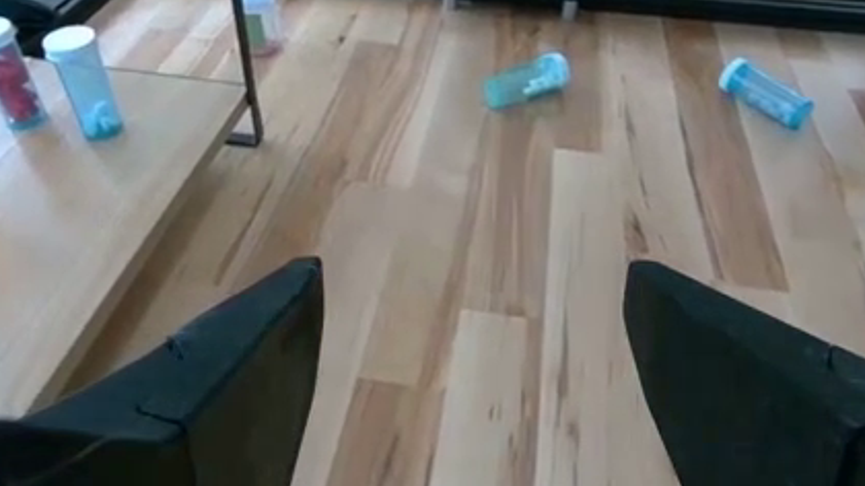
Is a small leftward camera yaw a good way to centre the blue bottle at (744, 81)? No.
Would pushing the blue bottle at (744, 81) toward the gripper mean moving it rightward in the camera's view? No.
